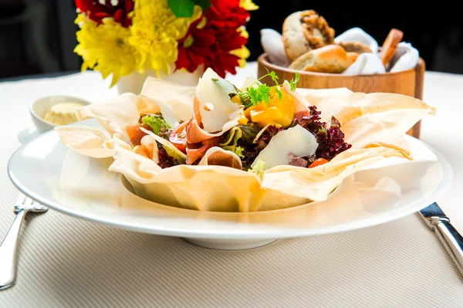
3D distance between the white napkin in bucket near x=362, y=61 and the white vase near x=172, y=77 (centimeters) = 20
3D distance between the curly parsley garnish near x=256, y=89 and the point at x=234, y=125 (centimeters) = 3
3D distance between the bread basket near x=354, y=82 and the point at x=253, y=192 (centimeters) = 25
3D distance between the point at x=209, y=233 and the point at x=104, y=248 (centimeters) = 12
